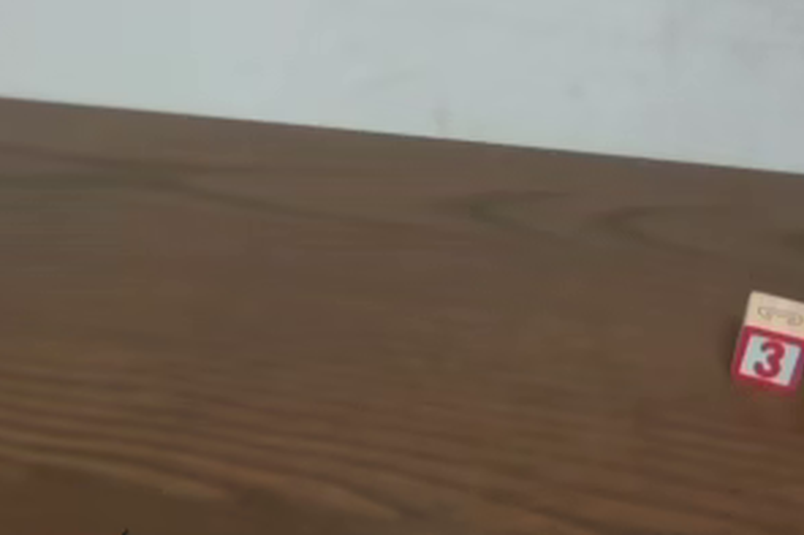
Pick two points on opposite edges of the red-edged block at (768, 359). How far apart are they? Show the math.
Real size ≈ 2.9 cm
Edge pixels: (737, 350), (802, 369)
Size in the image = √((802 − 737)² + (369 − 350)²) = 68 px
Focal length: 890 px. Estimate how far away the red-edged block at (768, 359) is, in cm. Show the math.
Distance from the camera = focal length × real size ÷ size in the image = 890 × 2.9 ÷ 68 = 38.0 cm
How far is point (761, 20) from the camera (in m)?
0.545
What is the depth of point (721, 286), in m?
0.472
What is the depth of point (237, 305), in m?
0.427
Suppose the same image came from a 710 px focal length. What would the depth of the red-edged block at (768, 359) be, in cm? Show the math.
Distance from the camera = focal length × real size ÷ size in the image = 710 × 2.9 ÷ 68 = 30.3 cm
